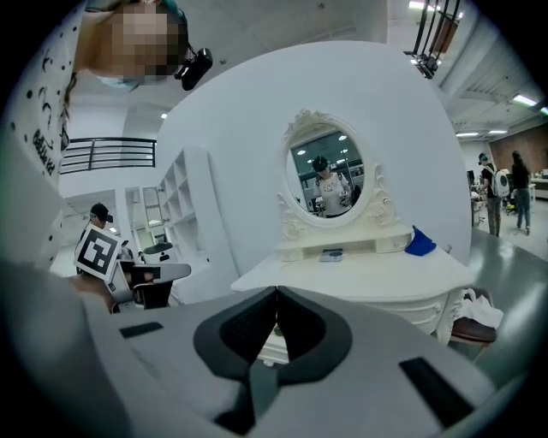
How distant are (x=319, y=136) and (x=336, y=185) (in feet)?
1.004

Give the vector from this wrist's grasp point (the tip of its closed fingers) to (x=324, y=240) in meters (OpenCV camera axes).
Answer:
(0.264, 0.051, 0.558)

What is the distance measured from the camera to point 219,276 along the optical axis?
108.7 cm

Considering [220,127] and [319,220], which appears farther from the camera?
[220,127]

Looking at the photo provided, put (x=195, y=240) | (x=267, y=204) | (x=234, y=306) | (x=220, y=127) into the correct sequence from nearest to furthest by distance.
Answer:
(x=234, y=306), (x=267, y=204), (x=220, y=127), (x=195, y=240)

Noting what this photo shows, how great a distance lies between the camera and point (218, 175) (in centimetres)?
114.5

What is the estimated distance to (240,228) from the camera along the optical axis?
1.117 metres

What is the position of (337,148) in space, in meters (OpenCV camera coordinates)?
(0.347, -0.411, 0.631)

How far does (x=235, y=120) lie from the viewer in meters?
0.927

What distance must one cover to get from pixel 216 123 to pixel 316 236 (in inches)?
55.24

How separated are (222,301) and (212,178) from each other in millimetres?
1365

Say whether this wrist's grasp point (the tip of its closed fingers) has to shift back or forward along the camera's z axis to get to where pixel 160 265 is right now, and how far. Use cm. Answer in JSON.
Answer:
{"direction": "forward", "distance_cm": 5.1}

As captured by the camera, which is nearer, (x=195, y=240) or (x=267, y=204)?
(x=267, y=204)

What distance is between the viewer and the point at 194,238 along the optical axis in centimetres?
156.9

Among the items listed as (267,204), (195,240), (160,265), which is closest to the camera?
(160,265)

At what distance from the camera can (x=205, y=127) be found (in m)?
1.145

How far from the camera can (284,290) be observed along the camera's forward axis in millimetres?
95

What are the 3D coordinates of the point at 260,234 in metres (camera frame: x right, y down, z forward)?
(-0.119, 0.106, 1.005)

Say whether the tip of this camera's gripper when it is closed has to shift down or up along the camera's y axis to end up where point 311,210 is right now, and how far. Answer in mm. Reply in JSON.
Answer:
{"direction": "up", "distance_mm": 123}

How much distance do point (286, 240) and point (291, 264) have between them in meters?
0.199

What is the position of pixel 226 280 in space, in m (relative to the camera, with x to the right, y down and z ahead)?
(-0.475, 0.566, 1.138)

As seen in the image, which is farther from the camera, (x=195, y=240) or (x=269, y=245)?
(x=195, y=240)

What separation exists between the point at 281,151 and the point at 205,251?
1433mm

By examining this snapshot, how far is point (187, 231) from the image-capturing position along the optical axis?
1.512m

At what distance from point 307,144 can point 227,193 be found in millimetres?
790

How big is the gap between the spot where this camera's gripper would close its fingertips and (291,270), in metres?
0.565

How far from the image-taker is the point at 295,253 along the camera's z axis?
0.719 m
